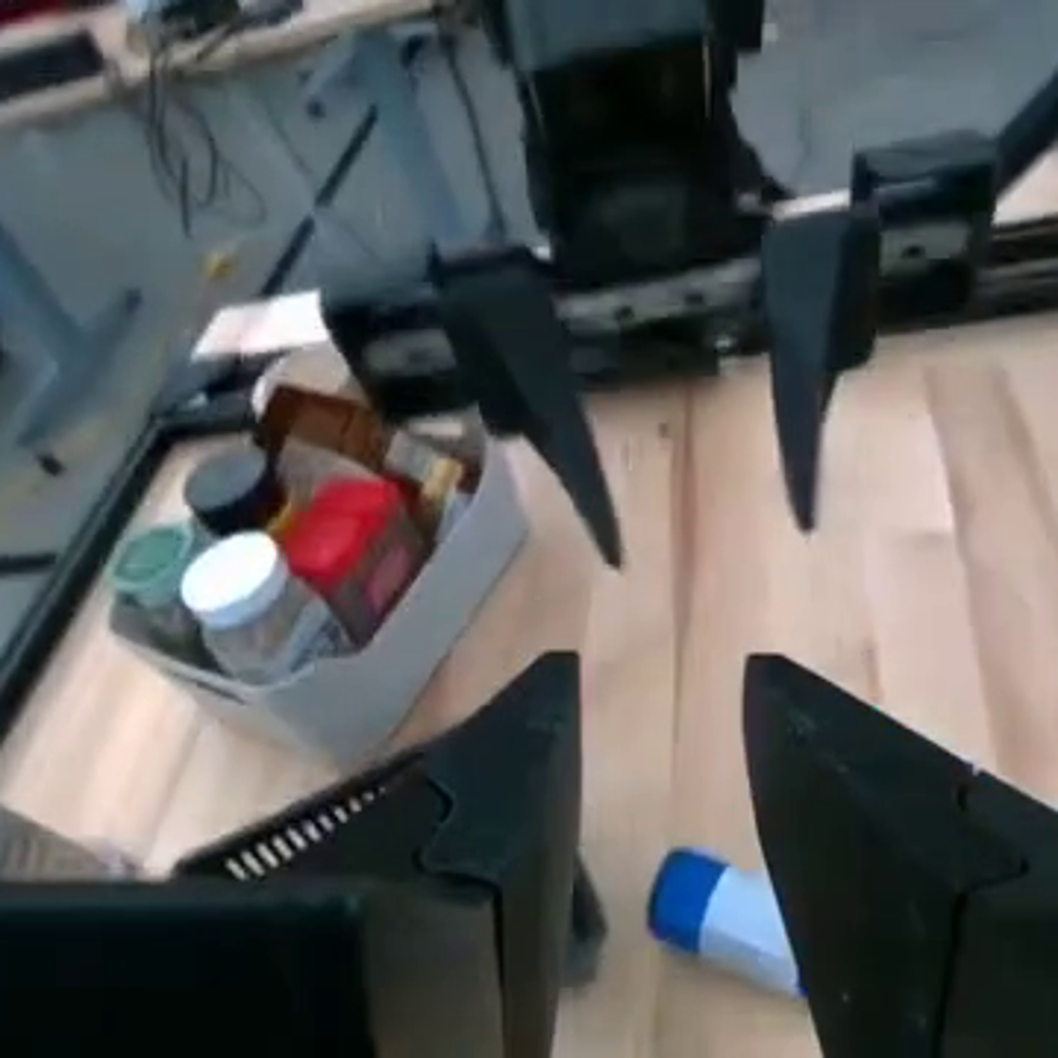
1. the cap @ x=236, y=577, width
A grasp on the cap @ x=236, y=577 requires a jaw opening of about 44mm.
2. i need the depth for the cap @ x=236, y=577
From where the picture was taken, the cap @ x=236, y=577 is about 411mm away.
